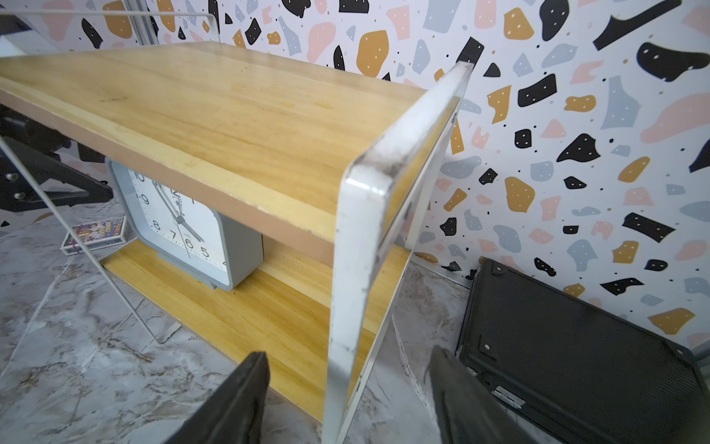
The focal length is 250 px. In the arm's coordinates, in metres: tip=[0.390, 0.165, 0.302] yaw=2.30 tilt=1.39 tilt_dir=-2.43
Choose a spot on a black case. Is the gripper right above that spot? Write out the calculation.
Black case: at (597, 380)
Spot straight below the gripper: (351, 362)
Error right in the picture ≈ 0.345 m
Error up in the picture ≈ 0.098 m, ignoring height (the point only appears below the landing spot because of the viewpoint)
Picture right, in the arm's axes = (cos(yaw), sin(yaw)) = (cos(2.30), sin(2.30)) = (-0.666, 0.746)
Picture up, in the arm's axes = (-sin(yaw), cos(yaw)) = (-0.746, -0.666)
Move = error right × picture right + error up × picture up = 0.345 × (-0.666, 0.746) + 0.098 × (-0.746, -0.666) = (-0.303, 0.192) m
New position = tip + move = (0.390, 0.165) + (-0.303, 0.192) = (0.087, 0.357) m
Distance to move = √((-0.303)² + 0.192²) = 0.359 m
Lined up (within 0.02 m)? 0.359 ≥ 0.02, so no
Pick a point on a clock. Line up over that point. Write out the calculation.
Clock: at (200, 244)
Spot straight below the gripper: (351, 362)
Error right in the picture ≈ -0.142 m
Error up in the picture ≈ 0.136 m
Picture right, in the arm's axes = (cos(yaw), sin(yaw)) = (cos(2.30), sin(2.30)) = (-0.666, 0.746)
Picture up, in the arm's axes = (-sin(yaw), cos(yaw)) = (-0.746, -0.666)
Move = error right × picture right + error up × picture up = -0.142 × (-0.666, 0.746) + 0.136 × (-0.746, -0.666) = (-0.007, -0.197) m
New position = tip + move = (0.390, 0.165) + (-0.007, -0.197) = (0.383, -0.032) m
Distance to move = √((-0.007)² + (-0.197)²) = 0.197 m
Lined up before moving (within 0.02 m)? 0.197 ≥ 0.02, so no
